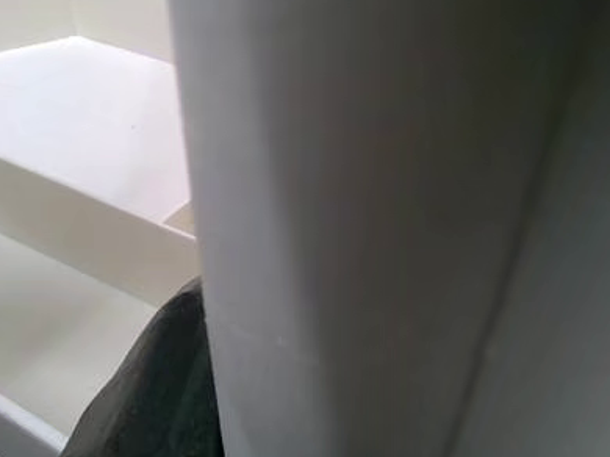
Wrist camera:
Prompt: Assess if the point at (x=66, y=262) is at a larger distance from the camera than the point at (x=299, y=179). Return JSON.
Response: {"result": true}

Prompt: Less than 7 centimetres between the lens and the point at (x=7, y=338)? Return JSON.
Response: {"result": false}

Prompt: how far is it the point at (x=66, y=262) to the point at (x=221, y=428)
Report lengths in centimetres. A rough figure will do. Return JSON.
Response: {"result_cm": 14}

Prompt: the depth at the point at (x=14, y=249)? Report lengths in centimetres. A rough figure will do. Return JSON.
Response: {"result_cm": 19}

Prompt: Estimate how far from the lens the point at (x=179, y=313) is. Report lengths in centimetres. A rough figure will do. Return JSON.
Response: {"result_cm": 7}

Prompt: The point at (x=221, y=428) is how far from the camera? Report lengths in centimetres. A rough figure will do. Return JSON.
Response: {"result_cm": 6}

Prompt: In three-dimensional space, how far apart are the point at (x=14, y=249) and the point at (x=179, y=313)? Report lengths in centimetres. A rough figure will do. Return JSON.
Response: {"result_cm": 14}

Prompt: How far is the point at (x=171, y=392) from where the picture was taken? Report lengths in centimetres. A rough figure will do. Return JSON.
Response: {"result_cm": 6}

